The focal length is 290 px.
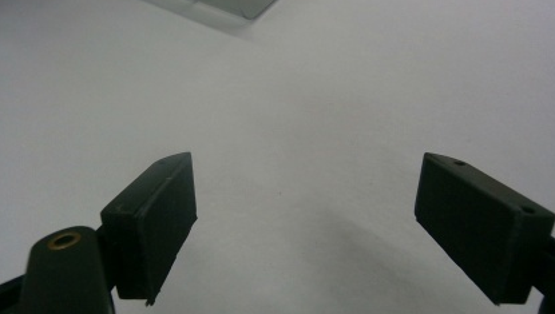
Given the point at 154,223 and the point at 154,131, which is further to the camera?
the point at 154,131

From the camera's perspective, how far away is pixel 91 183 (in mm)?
161

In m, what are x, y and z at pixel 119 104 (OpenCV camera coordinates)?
(-0.103, -0.034, 0.188)

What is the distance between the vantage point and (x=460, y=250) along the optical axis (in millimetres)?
79

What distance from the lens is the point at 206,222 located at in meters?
0.145

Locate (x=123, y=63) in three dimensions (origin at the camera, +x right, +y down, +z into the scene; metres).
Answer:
(-0.111, -0.068, 0.208)

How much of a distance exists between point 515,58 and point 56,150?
293 millimetres

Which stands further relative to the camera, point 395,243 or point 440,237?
point 395,243

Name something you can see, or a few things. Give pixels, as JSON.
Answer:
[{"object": "box", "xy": [222, 4]}]

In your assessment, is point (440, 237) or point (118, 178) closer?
point (440, 237)

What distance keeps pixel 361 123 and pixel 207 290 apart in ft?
0.390

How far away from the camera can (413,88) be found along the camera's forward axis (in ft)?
0.584

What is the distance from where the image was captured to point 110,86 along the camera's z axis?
19.8cm

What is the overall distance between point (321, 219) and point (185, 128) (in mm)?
96

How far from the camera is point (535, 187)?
0.143m

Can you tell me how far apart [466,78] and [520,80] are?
0.031m

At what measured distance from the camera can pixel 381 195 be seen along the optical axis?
5.76 inches

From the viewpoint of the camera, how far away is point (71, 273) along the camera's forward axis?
0.054 meters
